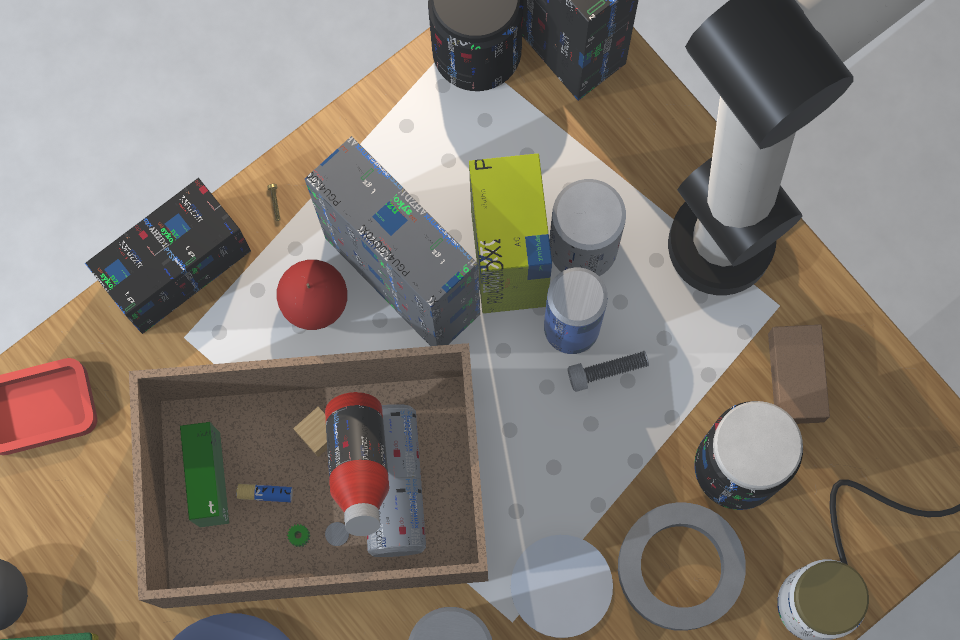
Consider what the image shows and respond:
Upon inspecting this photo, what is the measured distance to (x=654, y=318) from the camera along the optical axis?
68.90 inches

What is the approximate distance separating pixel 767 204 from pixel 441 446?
1.313ft

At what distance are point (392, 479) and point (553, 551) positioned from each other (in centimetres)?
16.6

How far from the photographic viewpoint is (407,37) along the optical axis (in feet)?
8.59

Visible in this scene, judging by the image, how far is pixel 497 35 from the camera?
1672 millimetres

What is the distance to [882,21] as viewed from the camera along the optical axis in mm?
1230

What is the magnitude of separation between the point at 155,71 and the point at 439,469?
110.2 centimetres

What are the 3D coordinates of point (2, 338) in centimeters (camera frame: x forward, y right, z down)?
(253.0, -65.5, 2.5)

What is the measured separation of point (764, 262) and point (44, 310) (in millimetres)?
1187

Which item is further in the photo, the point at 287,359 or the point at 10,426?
the point at 10,426

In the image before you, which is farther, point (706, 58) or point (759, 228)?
point (759, 228)

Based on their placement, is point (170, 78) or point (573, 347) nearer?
point (573, 347)

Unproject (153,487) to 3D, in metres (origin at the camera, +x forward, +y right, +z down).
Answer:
(1.656, -0.293, 0.150)

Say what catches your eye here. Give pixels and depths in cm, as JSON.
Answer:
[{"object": "box", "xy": [510, 232], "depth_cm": 159.5}]

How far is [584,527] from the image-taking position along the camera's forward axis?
67.26 inches

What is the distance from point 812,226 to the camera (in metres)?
2.55

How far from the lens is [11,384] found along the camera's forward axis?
173.9cm

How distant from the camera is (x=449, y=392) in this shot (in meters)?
1.73
